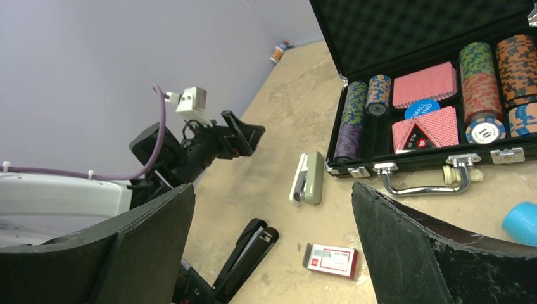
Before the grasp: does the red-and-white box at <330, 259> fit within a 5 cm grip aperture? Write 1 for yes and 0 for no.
1
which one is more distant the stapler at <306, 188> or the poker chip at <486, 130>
The stapler is the farther one.
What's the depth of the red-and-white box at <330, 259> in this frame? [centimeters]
38.4 cm or so.
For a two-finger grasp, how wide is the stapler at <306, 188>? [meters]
That'd be about 0.050 m.
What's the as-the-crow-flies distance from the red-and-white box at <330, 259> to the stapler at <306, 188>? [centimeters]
Looks like 12.8 cm.
